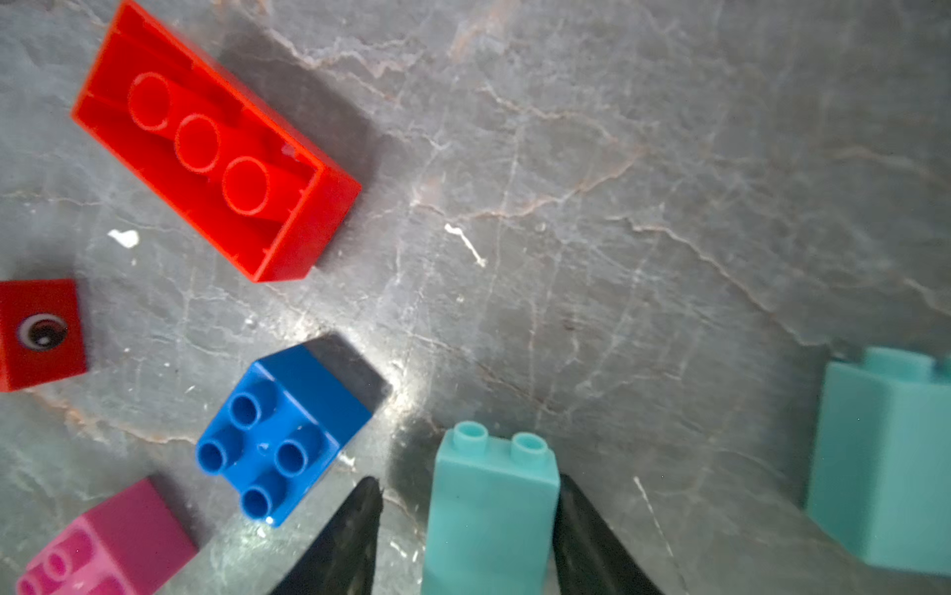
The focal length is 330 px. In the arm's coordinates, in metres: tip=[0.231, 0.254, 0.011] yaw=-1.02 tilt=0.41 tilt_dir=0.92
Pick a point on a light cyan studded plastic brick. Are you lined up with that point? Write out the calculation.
Light cyan studded plastic brick: pixel (492, 519)
Where the gripper would land: (468, 486)
Error right in the picture ≈ 0.008 m
Error up in the picture ≈ 0.000 m
Picture right, in the arm's axes = (cos(yaw), sin(yaw)) = (cos(-1.02), sin(-1.02)) = (0.523, -0.852)
Picture up, in the arm's axes = (-sin(yaw), cos(yaw)) = (0.852, 0.523)
Move = error right * picture right + error up * picture up = 0.008 * (0.523, -0.852) + 0.000 * (0.852, 0.523) = (0.004, -0.007) m
Target = tip + move = (0.231, 0.254) + (0.004, -0.007) = (0.235, 0.247) m
Distance to move = sqrt(0.004^2 + (-0.007)^2) = 0.008 m
Lined up (within 0.02 m)? 0.008 < 0.02, so yes
